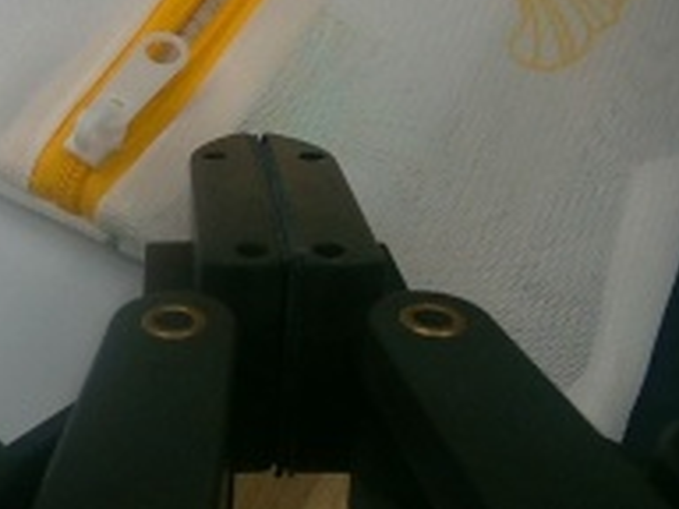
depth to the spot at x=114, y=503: 0.045 m
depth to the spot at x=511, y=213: 0.126 m
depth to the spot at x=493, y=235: 0.124 m
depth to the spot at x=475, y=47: 0.138 m
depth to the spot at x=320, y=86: 0.132 m
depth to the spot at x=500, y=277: 0.122 m
